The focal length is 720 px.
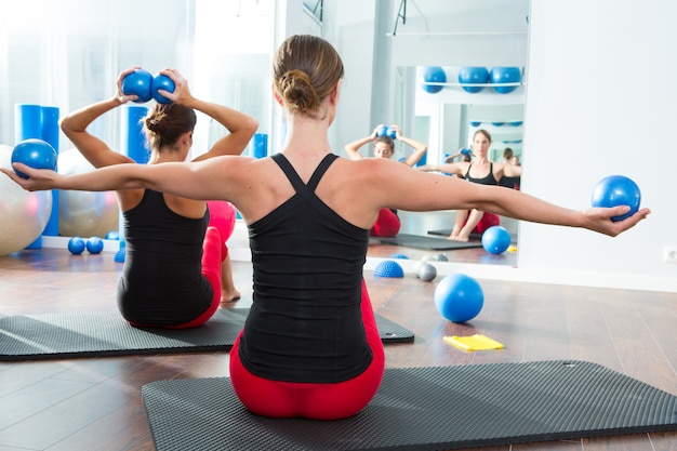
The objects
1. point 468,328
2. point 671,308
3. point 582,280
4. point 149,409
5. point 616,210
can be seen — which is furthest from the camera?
point 582,280

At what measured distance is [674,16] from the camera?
5035mm

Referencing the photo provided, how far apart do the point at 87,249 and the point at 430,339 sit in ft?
11.6

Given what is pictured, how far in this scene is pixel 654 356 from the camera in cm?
310

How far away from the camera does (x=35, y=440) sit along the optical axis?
1.89 metres

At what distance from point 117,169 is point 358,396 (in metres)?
0.89

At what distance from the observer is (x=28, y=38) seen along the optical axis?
19.8 feet

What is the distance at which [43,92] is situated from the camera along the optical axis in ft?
19.9

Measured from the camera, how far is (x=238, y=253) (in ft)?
19.2

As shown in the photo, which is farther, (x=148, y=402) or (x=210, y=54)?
(x=210, y=54)

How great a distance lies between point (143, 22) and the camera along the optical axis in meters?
5.87

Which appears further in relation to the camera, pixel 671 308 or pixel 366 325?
pixel 671 308

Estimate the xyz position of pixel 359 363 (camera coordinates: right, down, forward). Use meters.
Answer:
(0.06, 0.38, 1.98)

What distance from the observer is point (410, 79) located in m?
5.53

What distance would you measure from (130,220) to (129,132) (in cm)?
277

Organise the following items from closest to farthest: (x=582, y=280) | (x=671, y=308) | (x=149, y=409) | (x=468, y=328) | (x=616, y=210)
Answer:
1. (x=616, y=210)
2. (x=149, y=409)
3. (x=468, y=328)
4. (x=671, y=308)
5. (x=582, y=280)

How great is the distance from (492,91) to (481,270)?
134 cm

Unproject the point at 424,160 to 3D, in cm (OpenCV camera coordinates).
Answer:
(66, -50, 557)

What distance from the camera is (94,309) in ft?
11.9

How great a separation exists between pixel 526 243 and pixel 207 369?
3.39 m

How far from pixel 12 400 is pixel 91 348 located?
559 millimetres

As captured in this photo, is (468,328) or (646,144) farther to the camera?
(646,144)

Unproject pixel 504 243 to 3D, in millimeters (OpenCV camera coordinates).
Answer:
(1294, 143, 5621)
